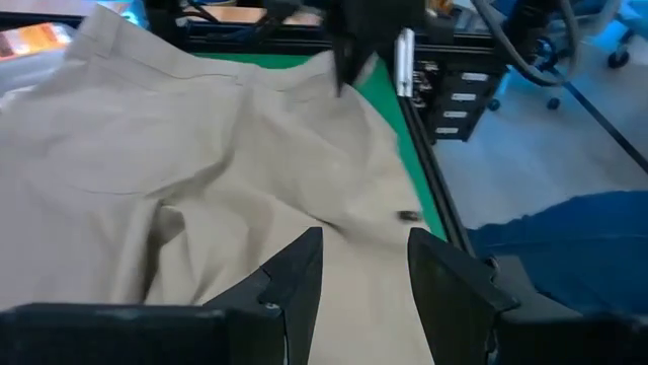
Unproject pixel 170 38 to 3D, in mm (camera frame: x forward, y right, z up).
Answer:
(515, -248, 235)

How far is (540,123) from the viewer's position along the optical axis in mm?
1877

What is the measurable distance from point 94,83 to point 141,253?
10.61 inches

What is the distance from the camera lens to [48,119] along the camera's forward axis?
1.234ft

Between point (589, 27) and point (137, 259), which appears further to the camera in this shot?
point (589, 27)

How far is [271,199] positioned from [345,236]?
0.284ft

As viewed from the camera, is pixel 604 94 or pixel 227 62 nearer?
pixel 227 62

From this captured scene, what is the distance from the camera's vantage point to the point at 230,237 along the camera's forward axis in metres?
0.311

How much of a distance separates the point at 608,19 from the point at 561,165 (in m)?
0.735

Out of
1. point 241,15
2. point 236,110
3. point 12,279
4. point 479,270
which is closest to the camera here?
point 479,270

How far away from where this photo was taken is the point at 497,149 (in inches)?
66.64

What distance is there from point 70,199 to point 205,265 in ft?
0.550

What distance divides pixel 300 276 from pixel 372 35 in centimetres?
28.0

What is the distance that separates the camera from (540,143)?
1756mm

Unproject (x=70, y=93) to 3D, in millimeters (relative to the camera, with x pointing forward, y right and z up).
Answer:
(407, -322, 116)

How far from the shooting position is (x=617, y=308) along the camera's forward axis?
50.9 centimetres

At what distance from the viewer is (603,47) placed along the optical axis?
90.94 inches

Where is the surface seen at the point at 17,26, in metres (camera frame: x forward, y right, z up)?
(0.517, -0.491, 0.253)

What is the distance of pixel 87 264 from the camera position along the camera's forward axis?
0.291 metres

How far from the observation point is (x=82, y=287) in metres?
0.278

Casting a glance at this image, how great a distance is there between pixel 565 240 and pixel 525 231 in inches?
2.29

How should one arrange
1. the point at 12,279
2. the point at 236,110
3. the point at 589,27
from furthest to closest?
1. the point at 589,27
2. the point at 236,110
3. the point at 12,279

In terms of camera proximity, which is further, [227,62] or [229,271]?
[227,62]
